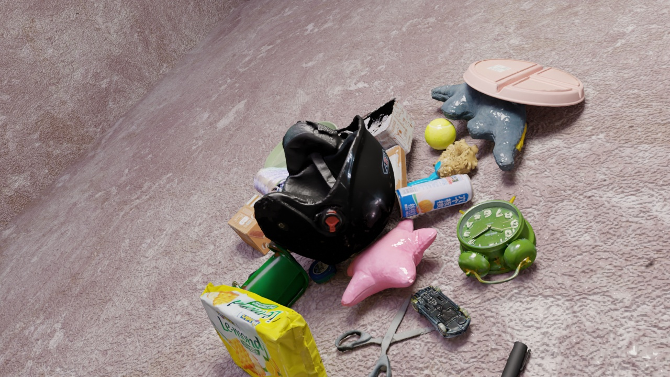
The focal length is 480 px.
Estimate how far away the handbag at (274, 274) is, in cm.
88.5
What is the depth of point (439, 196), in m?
0.839
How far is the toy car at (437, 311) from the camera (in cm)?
70.9
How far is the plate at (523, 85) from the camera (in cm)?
94.0
